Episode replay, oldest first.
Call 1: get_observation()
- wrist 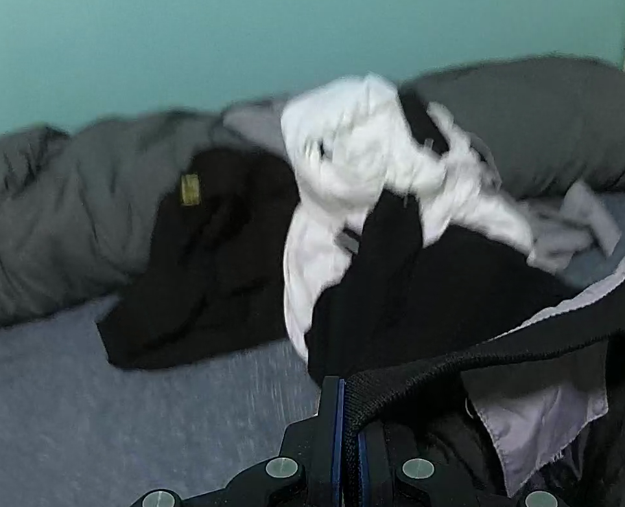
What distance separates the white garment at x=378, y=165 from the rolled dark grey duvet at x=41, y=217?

0.477m

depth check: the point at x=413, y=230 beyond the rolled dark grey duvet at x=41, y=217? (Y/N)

N

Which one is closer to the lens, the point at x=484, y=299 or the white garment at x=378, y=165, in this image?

the point at x=484, y=299

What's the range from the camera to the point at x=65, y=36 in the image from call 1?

0.634m

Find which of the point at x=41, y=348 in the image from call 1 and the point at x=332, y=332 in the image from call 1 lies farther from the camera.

the point at x=41, y=348 in the image from call 1

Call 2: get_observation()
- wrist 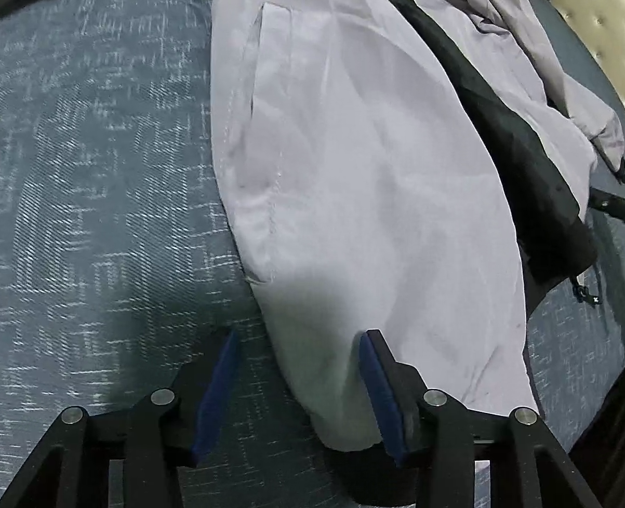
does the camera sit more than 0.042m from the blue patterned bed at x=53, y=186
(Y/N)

Y

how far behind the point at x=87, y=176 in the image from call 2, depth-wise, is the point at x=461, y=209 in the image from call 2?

0.044m

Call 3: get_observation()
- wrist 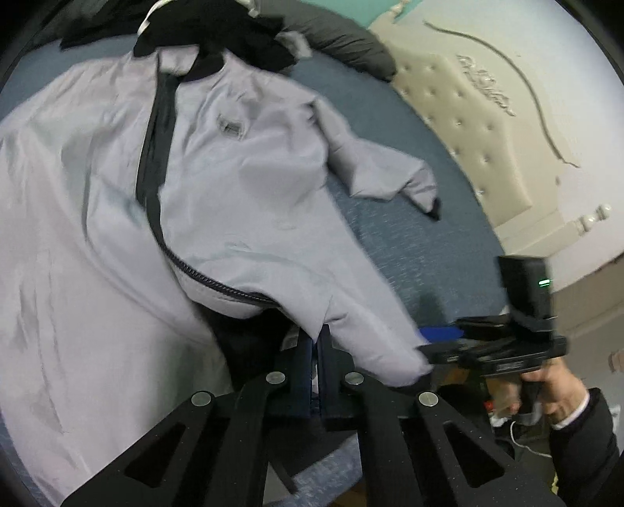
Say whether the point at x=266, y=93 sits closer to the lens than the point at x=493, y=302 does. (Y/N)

Y

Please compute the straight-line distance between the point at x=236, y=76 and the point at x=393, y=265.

0.408m

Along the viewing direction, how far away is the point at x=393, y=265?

0.349m

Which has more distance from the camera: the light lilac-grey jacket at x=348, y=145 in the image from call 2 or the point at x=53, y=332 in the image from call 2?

the light lilac-grey jacket at x=348, y=145 in the image from call 2

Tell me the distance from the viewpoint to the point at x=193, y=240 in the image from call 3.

0.173m

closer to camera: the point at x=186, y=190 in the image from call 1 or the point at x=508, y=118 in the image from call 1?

the point at x=186, y=190 in the image from call 1

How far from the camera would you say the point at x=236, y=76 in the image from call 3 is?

0.297m

